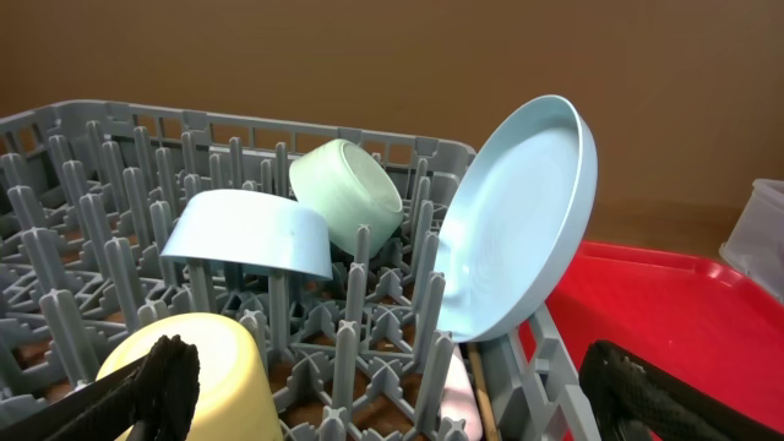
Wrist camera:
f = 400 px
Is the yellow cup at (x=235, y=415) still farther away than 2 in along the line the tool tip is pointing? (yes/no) no
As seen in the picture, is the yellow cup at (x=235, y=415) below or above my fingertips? below
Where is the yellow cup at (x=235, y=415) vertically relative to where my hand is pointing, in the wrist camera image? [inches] down 2.2 in
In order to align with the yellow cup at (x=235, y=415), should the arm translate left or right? left
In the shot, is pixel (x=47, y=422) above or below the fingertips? below
